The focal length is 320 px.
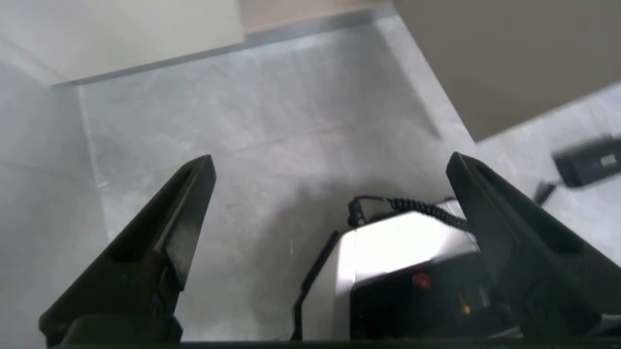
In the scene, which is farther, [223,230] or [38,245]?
[223,230]

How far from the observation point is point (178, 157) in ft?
2.567

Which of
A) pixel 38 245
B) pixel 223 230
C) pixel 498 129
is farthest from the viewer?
pixel 223 230

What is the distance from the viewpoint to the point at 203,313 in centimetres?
73.6

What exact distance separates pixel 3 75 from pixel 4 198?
9.03 inches

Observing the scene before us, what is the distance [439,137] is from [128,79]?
2.727 feet

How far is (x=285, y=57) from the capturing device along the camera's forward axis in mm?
851

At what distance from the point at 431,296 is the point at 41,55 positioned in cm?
83.5

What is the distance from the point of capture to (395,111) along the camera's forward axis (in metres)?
0.849

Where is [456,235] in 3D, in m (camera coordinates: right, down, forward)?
(0.261, 0.101, 0.550)

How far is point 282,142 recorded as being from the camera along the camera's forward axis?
81.3cm

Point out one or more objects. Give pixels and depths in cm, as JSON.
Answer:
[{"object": "small black box", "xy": [587, 160], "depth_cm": 81.2}]

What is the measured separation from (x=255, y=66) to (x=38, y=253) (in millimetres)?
618

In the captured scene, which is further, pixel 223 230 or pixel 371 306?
pixel 223 230

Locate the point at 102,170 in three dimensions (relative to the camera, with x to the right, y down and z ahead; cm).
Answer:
(-50.3, -1.9, 76.1)

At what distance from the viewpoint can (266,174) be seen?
795mm

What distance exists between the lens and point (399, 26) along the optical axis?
2.945 feet

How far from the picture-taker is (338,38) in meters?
0.874
